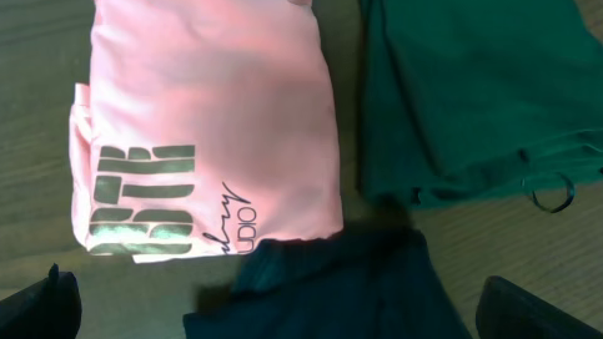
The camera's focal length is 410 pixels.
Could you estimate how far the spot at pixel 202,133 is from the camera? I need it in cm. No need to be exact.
27 cm.
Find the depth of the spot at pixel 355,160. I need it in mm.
294 mm.
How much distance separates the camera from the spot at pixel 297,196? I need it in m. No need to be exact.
0.26 m.
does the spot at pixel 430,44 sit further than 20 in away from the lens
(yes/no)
No.
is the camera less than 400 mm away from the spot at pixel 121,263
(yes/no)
Yes.
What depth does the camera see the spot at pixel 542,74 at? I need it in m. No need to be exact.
0.27 m.
